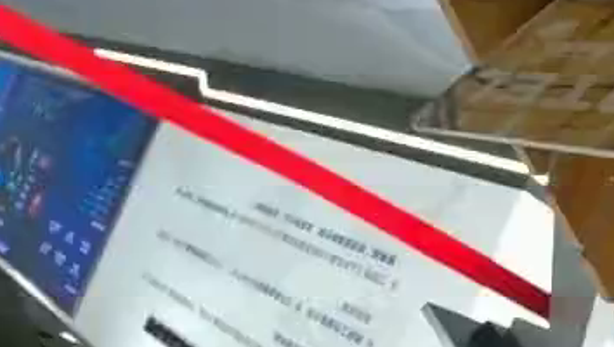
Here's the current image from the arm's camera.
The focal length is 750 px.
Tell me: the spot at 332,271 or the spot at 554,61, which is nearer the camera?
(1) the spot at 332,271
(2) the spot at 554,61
(2)
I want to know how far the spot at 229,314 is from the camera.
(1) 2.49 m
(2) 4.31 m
(2)
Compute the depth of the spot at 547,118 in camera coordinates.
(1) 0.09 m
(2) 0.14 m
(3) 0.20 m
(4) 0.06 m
(1)
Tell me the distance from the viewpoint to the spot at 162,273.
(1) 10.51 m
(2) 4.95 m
(2)
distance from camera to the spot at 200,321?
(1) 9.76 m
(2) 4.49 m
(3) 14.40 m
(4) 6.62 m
(2)
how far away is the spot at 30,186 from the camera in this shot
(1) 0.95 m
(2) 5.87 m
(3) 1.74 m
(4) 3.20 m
(2)
